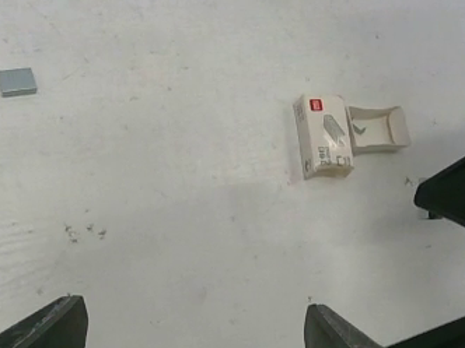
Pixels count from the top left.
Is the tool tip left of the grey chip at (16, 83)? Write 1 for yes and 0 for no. 0
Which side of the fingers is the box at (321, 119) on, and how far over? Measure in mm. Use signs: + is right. 73
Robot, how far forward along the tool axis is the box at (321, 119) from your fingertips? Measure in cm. 21.1
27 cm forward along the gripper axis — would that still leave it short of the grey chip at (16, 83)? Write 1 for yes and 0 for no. 0
